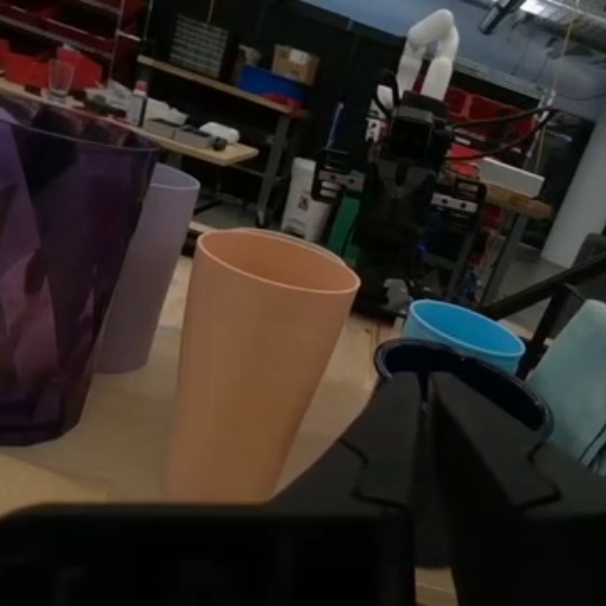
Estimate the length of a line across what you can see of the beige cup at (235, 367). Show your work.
True span ≈ 6.9 cm
Opposite edges: (180, 359), (318, 381)
Apparent span = sqrt((318 - 180)^2 + (381 - 359)^2) = 140 px
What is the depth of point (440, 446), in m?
0.092
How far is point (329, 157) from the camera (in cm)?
59.6
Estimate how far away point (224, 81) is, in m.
5.510
